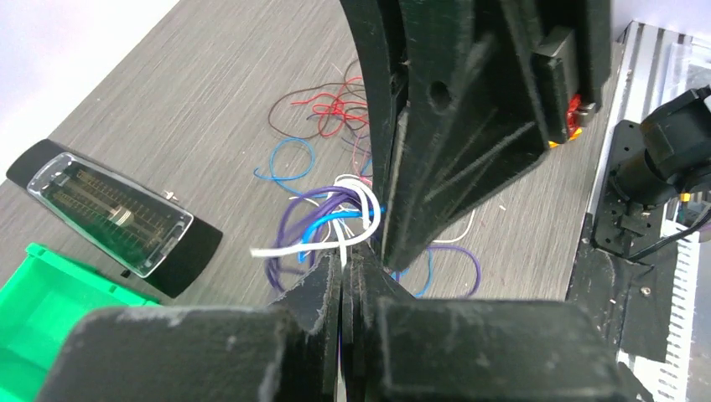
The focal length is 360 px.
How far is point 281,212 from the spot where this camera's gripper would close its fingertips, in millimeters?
318

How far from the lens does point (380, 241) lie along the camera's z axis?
152mm

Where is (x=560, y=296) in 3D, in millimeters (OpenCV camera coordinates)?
(233, 107, 409)

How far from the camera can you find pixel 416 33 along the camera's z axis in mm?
97

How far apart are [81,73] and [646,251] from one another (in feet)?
2.641

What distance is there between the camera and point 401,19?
0.353 ft

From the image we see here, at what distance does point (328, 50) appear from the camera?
0.564 m

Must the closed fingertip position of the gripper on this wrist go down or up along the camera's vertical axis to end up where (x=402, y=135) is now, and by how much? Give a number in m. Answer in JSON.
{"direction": "up", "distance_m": 0.042}

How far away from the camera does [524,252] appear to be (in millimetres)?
430

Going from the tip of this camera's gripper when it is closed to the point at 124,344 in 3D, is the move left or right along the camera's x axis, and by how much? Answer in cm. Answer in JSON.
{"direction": "left", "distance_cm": 1.7}

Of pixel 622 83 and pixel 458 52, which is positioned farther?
pixel 622 83

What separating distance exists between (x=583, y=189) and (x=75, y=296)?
630 millimetres

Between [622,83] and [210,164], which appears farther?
[622,83]

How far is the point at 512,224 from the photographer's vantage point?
44.5 centimetres

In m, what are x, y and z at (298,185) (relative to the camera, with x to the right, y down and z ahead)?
(-0.073, -0.021, 0.469)

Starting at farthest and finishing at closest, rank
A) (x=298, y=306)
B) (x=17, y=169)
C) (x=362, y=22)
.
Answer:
(x=17, y=169) > (x=362, y=22) > (x=298, y=306)

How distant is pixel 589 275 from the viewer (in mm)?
418

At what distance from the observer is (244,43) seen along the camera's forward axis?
1.877 ft

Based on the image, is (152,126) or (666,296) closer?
(666,296)

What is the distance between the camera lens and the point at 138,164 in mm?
484

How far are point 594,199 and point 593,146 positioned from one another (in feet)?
0.270

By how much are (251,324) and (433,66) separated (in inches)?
3.47

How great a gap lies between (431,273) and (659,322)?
0.823 ft

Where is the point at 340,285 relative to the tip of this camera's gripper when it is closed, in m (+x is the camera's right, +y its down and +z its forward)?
(-0.001, 0.004, -0.054)

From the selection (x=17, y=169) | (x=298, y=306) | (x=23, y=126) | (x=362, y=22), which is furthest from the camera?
(x=23, y=126)

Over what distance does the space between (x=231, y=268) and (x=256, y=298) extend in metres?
0.048

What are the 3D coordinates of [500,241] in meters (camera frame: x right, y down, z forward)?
(0.175, 0.048, 0.436)
